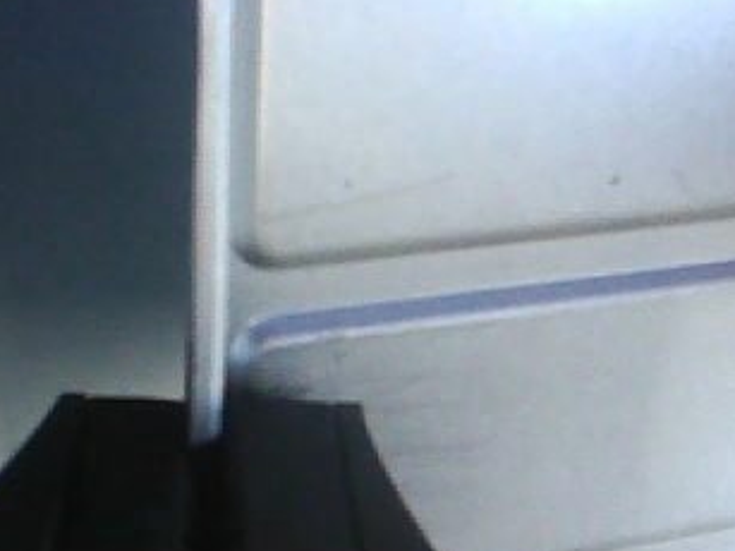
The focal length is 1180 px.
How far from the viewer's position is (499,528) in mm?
170

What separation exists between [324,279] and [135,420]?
4.9 centimetres

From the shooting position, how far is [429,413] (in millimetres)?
162

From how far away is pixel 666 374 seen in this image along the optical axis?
0.573ft

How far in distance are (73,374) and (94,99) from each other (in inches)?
2.47

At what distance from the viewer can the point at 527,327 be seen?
0.547 ft

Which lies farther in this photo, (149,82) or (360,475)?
(149,82)

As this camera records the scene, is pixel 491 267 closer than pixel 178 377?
Yes

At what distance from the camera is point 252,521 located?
0.309 ft

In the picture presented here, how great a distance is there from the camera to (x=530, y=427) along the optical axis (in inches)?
6.67

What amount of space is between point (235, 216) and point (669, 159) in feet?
0.21

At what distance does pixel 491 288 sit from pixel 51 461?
78mm

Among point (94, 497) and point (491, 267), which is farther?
point (491, 267)

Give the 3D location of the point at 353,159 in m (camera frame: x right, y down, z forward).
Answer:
(-0.002, -0.015, 0.152)

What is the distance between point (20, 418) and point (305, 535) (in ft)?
0.59

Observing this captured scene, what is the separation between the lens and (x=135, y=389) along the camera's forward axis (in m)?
0.27

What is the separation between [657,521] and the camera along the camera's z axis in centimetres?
18.0

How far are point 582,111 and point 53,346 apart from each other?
0.474ft

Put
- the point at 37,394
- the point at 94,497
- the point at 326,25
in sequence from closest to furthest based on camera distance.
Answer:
the point at 94,497 → the point at 326,25 → the point at 37,394

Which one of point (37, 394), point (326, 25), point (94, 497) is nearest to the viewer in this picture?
point (94, 497)

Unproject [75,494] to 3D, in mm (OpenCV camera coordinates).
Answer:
(-24, 18, 96)

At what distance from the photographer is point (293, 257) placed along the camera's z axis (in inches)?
5.96

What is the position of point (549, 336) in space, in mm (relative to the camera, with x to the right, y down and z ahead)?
(24, 8, 168)
